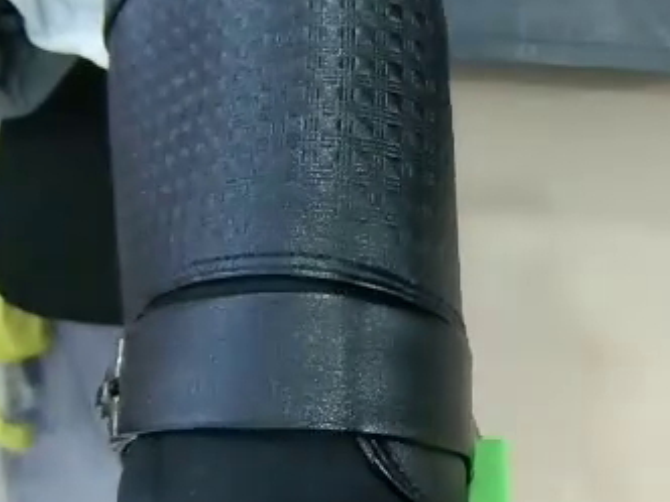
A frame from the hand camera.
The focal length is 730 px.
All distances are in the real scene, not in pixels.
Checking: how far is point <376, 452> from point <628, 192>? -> Approximately 0.285 meters
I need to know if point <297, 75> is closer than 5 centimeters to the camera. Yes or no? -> No
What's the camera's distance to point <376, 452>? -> Approximately 0.107 meters
